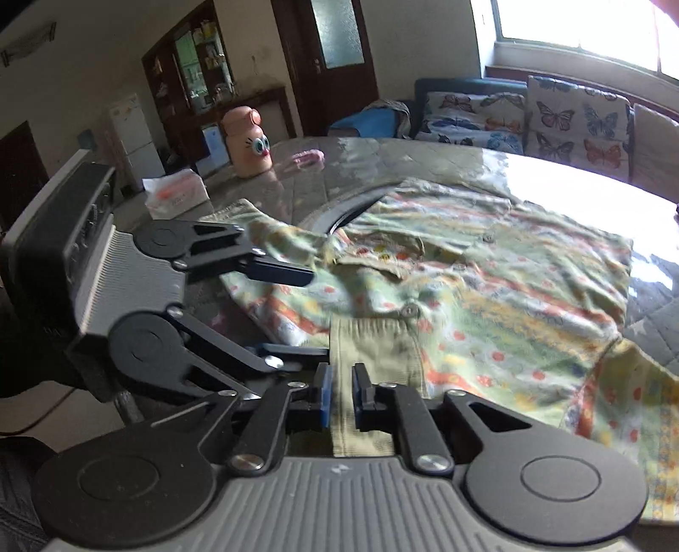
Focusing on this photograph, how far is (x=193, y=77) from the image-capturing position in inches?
136.87

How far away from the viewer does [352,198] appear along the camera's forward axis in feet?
1.47

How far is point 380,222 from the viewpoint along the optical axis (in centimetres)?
37.2

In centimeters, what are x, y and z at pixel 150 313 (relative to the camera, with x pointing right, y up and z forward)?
(-10.6, -1.1, 15.1)

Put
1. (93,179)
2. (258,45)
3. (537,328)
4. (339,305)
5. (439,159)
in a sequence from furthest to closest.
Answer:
(258,45), (439,159), (339,305), (537,328), (93,179)

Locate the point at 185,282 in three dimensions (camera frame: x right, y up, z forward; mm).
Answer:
(-96, 7, 176)

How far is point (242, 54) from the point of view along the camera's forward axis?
2389 mm

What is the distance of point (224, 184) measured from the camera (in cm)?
62.0

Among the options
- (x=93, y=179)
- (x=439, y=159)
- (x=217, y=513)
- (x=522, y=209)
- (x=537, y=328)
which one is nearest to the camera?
(x=217, y=513)

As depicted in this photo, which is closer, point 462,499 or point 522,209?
point 462,499

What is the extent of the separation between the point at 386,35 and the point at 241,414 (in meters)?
2.38

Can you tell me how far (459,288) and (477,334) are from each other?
0.05 m

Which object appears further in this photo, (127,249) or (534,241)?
(534,241)

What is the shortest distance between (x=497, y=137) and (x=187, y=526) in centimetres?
176.3

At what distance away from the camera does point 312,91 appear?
249.0 centimetres

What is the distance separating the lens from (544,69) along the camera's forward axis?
148.1 centimetres

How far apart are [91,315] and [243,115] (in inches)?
21.96

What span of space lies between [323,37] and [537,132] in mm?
2095

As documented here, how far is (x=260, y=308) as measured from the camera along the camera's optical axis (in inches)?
10.83

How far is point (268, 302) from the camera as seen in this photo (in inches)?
10.80

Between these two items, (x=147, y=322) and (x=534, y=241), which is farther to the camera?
(x=534, y=241)

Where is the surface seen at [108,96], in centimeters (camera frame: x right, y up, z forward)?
(-343.5, 291.0, 293.5)

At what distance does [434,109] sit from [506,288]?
1.76 m
